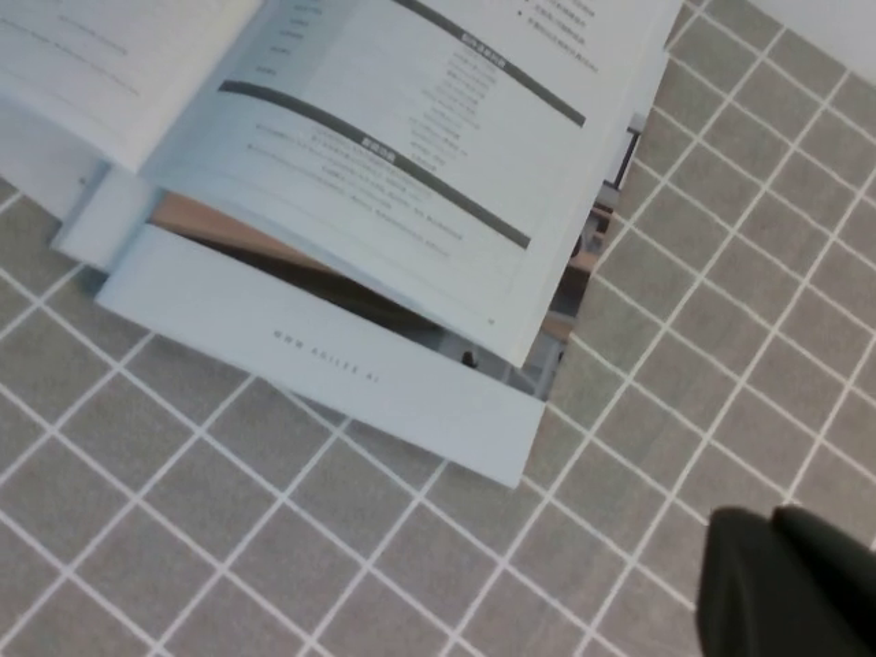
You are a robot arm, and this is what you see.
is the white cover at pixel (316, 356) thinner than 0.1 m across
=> Yes
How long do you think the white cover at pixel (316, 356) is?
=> 21.1 cm
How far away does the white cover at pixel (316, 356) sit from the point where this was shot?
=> 39.1 cm
